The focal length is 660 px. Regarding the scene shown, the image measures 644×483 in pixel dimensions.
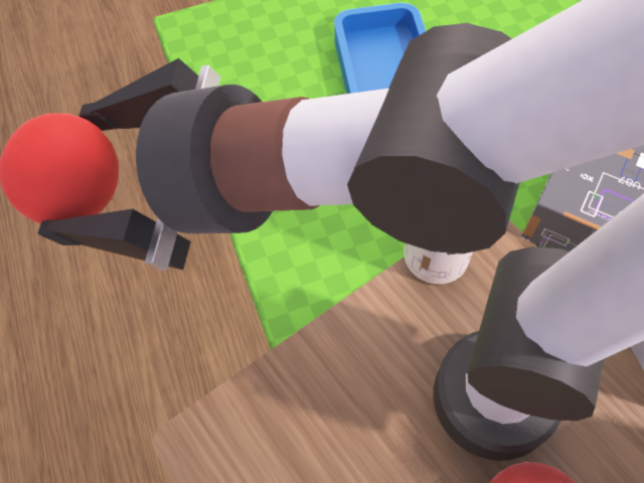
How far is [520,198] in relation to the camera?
0.57 meters

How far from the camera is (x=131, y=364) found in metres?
1.46

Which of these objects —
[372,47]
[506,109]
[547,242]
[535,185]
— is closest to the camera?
[506,109]

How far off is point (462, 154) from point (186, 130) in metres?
0.14

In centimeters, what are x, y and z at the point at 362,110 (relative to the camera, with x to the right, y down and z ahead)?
(1.8, -5.7, 28.5)

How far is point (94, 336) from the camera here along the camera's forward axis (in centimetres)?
149.6

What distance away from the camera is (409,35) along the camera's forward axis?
2.187 ft

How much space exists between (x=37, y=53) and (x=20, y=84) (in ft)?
0.39

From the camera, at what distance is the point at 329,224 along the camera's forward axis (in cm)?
56.6

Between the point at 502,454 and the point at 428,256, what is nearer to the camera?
the point at 502,454

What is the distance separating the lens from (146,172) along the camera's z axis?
0.33 m

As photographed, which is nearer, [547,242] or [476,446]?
[476,446]

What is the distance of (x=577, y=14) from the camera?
20.5cm

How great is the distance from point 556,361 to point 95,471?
1.25 metres

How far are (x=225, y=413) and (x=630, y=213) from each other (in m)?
0.33

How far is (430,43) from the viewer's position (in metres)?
0.28

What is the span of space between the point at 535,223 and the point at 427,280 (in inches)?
3.85

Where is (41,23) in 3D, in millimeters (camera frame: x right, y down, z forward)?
(-840, -653, 1980)

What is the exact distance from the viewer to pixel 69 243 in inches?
15.78

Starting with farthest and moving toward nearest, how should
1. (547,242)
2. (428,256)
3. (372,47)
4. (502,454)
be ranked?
(372,47) → (547,242) → (428,256) → (502,454)

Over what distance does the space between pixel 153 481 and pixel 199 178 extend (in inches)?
46.49

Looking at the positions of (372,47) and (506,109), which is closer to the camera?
(506,109)

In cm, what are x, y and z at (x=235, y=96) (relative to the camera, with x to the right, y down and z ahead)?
(-4.5, -7.6, 34.3)
